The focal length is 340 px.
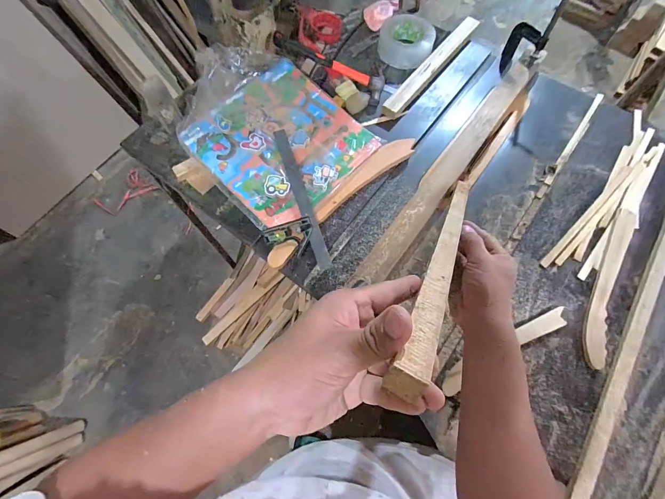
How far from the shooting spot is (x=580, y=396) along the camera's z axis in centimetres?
54.3

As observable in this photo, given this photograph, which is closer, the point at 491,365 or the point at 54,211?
the point at 491,365

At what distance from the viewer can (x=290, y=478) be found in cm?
34.8

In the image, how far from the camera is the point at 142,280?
151.2 cm

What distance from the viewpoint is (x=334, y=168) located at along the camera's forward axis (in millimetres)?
681

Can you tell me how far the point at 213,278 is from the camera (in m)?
1.584

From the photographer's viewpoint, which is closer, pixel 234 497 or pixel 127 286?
pixel 234 497

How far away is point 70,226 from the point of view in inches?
63.93

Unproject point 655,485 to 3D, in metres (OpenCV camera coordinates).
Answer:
(0.474, 0.346, 0.494)

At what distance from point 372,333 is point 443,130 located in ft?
2.200

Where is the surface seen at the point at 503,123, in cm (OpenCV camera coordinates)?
(38.5, -28.5, 75.9)

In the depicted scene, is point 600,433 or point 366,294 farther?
point 600,433

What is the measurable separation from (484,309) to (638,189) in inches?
22.81

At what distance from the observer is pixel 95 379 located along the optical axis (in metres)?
1.407

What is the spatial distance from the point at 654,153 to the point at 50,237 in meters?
2.202

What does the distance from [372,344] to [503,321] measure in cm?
24.2

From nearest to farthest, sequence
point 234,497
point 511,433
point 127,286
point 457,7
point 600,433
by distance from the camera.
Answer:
point 234,497, point 511,433, point 600,433, point 127,286, point 457,7

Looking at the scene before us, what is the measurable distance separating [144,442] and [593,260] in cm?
74.5

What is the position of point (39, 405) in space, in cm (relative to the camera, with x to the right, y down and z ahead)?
(-115.8, 61.6, 133.0)

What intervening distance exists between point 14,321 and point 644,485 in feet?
7.190

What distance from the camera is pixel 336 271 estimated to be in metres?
0.630

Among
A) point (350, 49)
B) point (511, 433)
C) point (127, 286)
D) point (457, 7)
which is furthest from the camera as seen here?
point (457, 7)

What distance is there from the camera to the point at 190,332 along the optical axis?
148.5 cm
